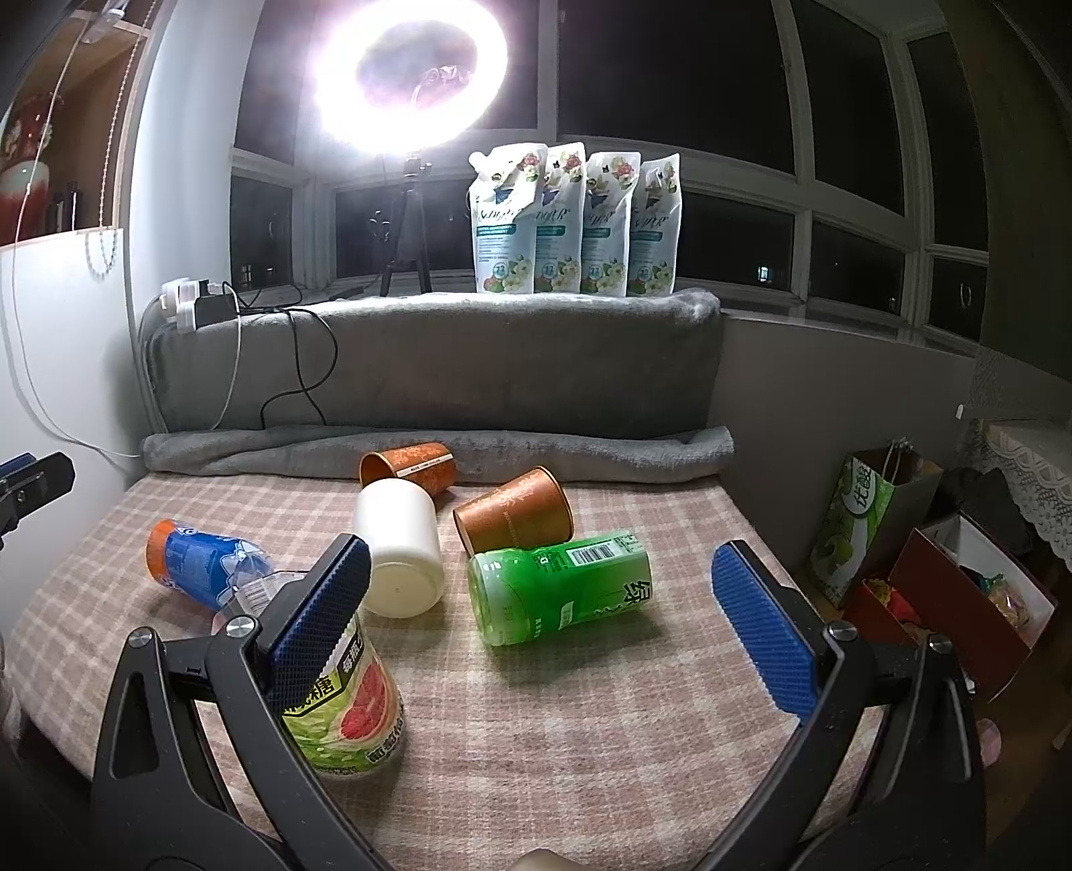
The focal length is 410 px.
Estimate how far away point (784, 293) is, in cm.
116.9
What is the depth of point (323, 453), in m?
0.435
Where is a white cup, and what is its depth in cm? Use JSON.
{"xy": [400, 547], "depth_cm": 25.1}
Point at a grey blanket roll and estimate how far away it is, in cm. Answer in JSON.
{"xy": [536, 455], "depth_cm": 43.8}
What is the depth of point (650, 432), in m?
0.491
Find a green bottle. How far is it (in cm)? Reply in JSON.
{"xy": [560, 587], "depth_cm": 24.0}
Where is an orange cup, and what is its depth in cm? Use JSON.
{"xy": [514, 511], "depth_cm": 31.5}
